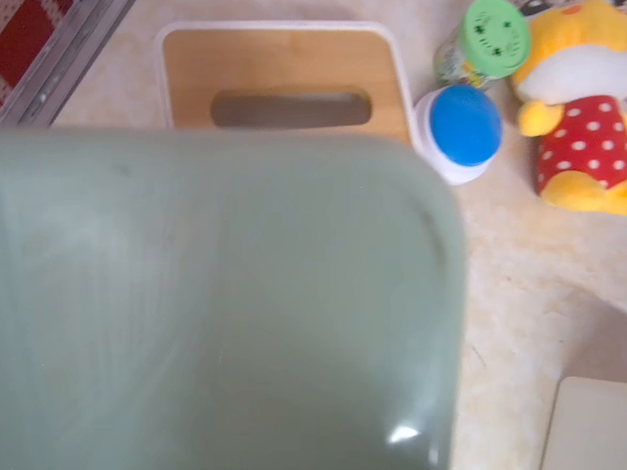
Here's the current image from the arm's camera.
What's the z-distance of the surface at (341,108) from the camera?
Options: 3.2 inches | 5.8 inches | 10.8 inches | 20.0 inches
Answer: 10.8 inches
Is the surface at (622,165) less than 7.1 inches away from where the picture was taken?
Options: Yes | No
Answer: No
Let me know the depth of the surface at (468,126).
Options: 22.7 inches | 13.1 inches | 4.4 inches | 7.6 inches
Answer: 13.1 inches
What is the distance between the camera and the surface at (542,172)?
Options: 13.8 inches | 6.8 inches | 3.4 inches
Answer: 13.8 inches
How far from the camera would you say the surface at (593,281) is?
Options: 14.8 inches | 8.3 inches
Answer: 14.8 inches
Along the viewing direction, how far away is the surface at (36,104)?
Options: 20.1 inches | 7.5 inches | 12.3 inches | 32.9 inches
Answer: 12.3 inches
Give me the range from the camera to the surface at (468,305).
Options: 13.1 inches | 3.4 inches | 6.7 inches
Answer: 13.1 inches
